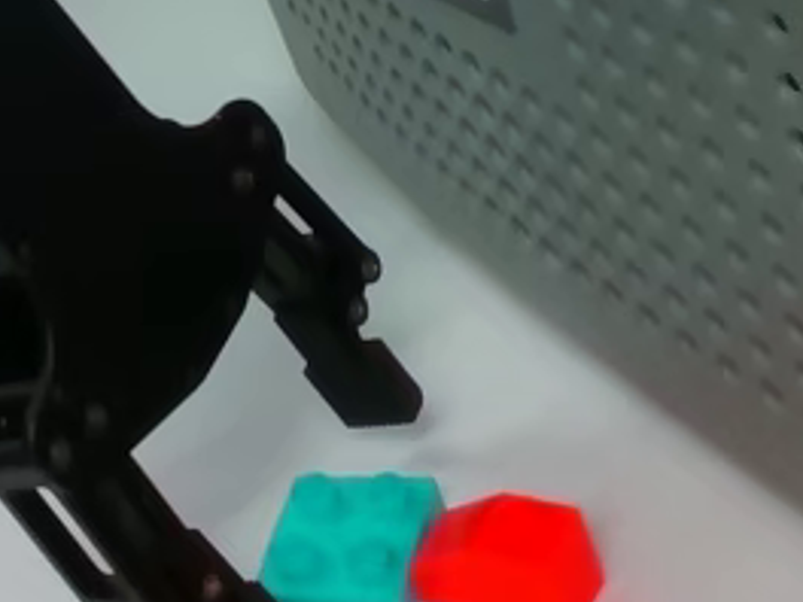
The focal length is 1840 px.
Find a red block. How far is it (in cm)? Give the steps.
Location: (509, 560)
Edges: (427, 538), (604, 583)
Size in the image = sqrt((604 - 427)^2 + (583 - 538)^2) = 183 px
True size ≈ 3.3 cm
Distance from the camera = focal length * true size / size in the image = 1840 * 3.3 / 183 = 33.2 cm
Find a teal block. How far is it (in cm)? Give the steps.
Location: (348, 536)
Edges: (270, 548), (416, 554)
Size in the image = sqrt((416 - 270)^2 + (554 - 548)^2) = 146 px
True size ≈ 3.0 cm
Distance from the camera = focal length * true size / size in the image = 1840 * 3.0 / 146 = 37.8 cm
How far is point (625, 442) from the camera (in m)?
0.367
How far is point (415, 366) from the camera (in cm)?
40.6
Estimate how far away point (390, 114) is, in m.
0.420
